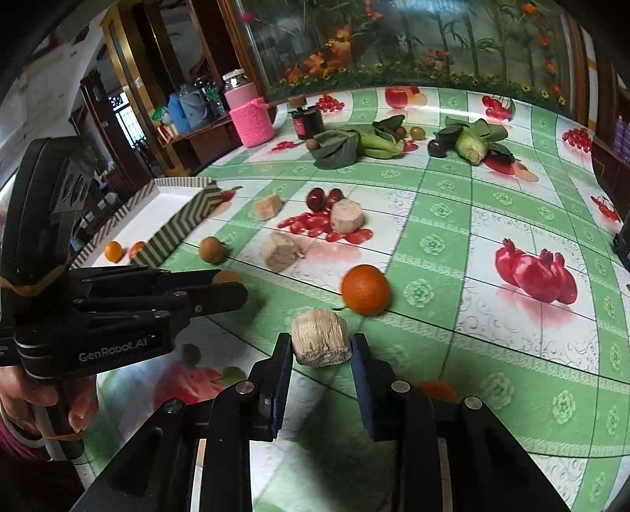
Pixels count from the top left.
How far do you reckon the point at (287, 360) is from the point at (323, 134) in centimetres?
Answer: 33.4 centimetres
Would the point at (323, 134) be farther from the viewpoint than the point at (287, 360)?
Answer: Yes
Roughly how much farther back than the point at (516, 329) is the point at (434, 88) in centimetres?
Answer: 20.4 centimetres
Can you tell how far the point at (238, 287) is from the camera in centimetres?
Answer: 15.2 centimetres
Camera-to-point at (172, 320) range in centimetres?
Answer: 9.6 centimetres
